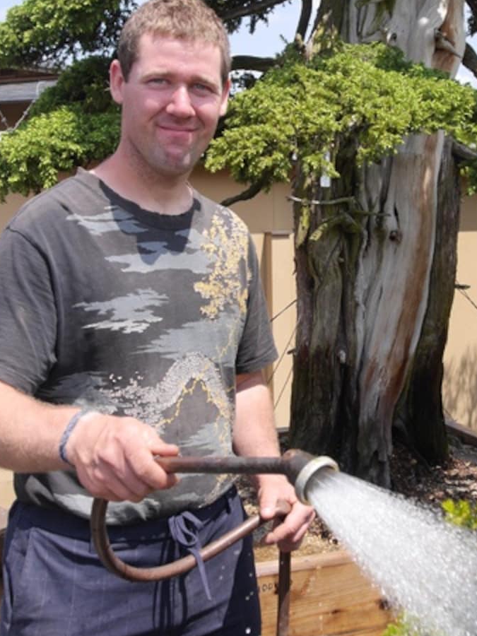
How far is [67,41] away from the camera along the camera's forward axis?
3.84m

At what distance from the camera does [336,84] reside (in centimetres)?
335

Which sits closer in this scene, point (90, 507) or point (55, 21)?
point (90, 507)

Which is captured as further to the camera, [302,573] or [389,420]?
[389,420]

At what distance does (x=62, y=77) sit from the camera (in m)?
4.04

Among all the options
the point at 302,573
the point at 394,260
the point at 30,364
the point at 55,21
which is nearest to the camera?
the point at 30,364

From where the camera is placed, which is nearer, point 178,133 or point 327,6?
point 178,133

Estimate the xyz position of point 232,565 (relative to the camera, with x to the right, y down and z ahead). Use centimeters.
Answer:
(-1, 54, 201)

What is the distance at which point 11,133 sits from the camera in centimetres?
364

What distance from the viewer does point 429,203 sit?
4.51 m

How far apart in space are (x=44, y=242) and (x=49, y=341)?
0.19 metres

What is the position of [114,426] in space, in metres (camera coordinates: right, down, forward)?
(-0.20, 0.17, 1.47)

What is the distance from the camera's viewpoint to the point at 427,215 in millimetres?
4515

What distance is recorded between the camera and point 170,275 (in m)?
1.88

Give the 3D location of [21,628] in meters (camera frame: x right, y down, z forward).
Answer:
(-0.42, 0.60, 1.80)

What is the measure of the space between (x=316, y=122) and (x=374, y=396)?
1826mm

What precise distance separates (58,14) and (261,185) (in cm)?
103

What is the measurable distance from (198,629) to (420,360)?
3416mm

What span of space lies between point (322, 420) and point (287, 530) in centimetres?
277

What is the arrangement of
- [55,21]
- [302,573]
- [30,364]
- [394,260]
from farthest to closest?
1. [394,260]
2. [55,21]
3. [302,573]
4. [30,364]

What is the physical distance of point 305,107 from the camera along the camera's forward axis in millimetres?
3282

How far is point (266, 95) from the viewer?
11.1 ft

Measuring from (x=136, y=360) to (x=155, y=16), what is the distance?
2.32 ft
